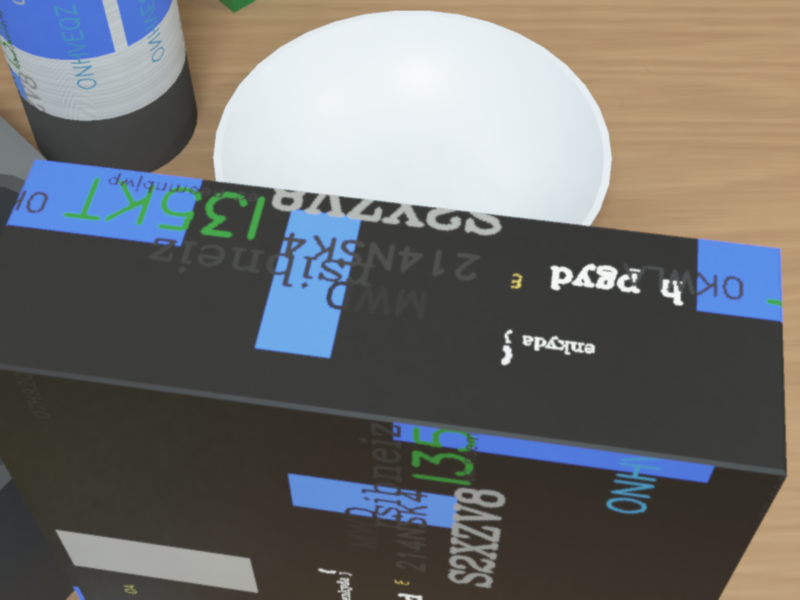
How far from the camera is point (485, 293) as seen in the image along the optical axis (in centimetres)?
26.2

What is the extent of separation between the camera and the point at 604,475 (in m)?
0.25

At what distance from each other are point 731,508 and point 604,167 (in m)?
0.27

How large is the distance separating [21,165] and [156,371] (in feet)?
0.99

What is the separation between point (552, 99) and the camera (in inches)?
21.48

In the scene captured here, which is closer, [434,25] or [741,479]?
[741,479]

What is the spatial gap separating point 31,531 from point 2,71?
0.28m

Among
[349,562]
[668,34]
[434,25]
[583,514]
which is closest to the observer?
[583,514]

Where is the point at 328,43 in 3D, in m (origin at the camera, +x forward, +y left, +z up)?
(0.558, 0.033, 0.117)

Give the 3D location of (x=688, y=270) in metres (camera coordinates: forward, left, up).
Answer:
(0.265, -0.062, 0.006)

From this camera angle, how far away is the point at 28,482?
0.30 m

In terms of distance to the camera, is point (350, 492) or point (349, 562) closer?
point (350, 492)

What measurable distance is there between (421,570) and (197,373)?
3.41 inches

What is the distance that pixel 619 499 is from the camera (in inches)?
10.07

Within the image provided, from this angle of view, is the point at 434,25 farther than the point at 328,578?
Yes

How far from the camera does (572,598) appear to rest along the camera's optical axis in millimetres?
301

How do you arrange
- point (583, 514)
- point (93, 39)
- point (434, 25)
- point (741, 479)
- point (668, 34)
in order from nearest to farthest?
point (741, 479) < point (583, 514) < point (93, 39) < point (434, 25) < point (668, 34)

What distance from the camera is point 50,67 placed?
49.7 cm

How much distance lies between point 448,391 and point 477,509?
36 millimetres

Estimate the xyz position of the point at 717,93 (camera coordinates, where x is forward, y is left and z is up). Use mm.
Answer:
(585, -152, 99)

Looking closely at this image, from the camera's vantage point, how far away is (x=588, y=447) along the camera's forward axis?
0.24m

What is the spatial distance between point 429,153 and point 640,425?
33.0cm

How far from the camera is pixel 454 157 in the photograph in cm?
55.7
